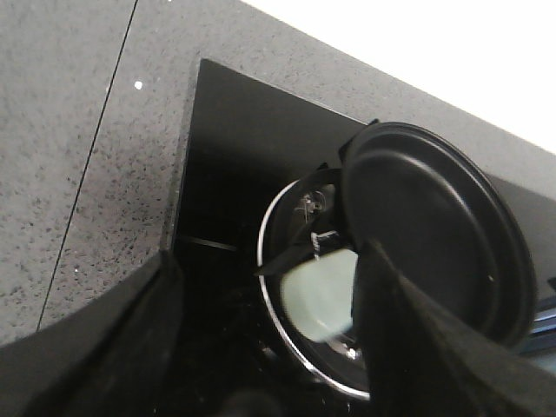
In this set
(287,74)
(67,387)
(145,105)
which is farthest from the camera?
(287,74)

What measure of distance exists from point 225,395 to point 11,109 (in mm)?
219

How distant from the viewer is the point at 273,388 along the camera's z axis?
0.26 meters

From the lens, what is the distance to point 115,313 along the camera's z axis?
0.266 feet

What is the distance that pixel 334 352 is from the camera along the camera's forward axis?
11.09 inches

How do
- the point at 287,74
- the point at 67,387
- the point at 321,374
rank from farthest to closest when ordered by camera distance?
the point at 287,74, the point at 321,374, the point at 67,387

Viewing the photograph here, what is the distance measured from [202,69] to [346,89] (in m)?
0.17

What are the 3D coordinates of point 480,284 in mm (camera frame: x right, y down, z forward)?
(144, 68, 306)

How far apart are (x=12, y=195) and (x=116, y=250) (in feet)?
0.21

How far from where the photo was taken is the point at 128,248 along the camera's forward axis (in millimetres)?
264

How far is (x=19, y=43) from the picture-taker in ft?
0.96

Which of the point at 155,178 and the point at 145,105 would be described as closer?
the point at 155,178

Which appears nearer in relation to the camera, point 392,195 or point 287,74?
point 392,195

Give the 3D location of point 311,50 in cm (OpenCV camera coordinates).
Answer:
(3.6, -15.0, 46.3)

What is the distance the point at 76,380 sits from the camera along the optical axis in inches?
2.53

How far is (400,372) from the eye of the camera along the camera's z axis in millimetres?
91

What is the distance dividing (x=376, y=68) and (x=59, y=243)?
0.40m

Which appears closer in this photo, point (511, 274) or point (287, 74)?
point (511, 274)

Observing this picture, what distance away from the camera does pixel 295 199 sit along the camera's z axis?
0.33 metres

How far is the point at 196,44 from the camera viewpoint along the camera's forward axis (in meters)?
0.38

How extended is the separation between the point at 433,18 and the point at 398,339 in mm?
444

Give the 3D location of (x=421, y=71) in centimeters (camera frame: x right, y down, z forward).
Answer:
(17.4, -14.3, 52.2)

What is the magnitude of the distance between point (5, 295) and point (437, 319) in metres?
0.22
